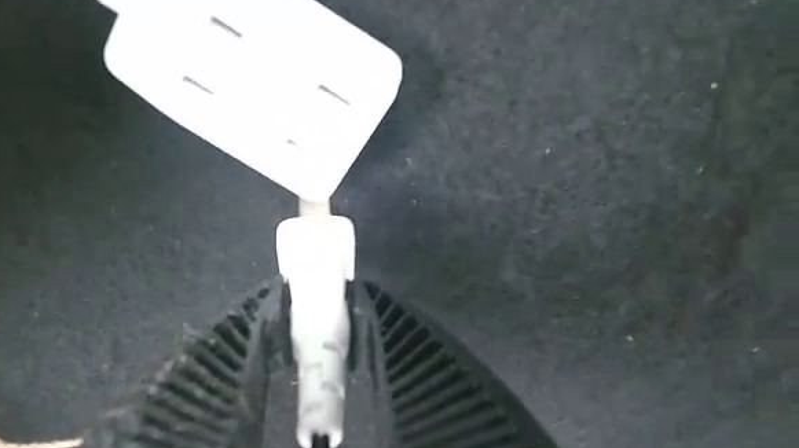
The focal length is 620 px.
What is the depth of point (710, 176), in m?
0.134
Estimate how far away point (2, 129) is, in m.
0.134
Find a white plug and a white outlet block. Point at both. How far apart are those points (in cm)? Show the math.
White plug: pixel (314, 293), depth ≈ 12.4 cm
White outlet block: pixel (249, 81), depth ≈ 11.4 cm
Gap across the image ≈ 4.2 cm
Depth gap = 12.4 - 11.4 = 1.0 cm
Straight-line distance = √(gap across the image² + depth gap²) = √(4.2² + 1.0²) = 4.3 cm
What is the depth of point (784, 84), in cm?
12.4
